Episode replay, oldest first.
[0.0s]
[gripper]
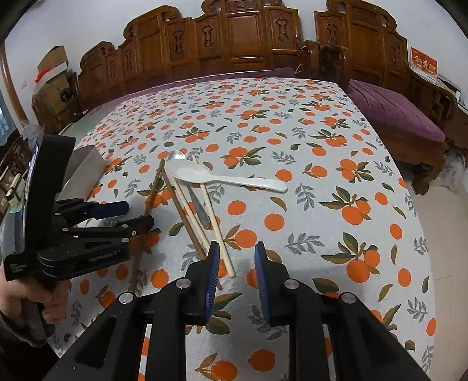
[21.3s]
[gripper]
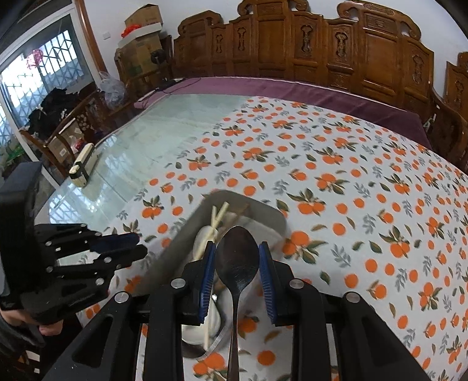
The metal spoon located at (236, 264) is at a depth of 4 inches.
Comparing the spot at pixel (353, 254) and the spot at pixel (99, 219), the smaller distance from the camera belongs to the spot at pixel (353, 254).
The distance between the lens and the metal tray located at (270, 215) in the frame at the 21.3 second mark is 10 inches.
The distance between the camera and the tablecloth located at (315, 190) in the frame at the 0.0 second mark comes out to 8 inches.
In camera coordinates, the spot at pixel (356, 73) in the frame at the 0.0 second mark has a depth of 34 inches.
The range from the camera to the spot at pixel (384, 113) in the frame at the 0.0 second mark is 21 inches.
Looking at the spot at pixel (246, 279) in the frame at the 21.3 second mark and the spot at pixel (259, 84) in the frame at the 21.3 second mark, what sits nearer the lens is the spot at pixel (246, 279) in the frame at the 21.3 second mark.
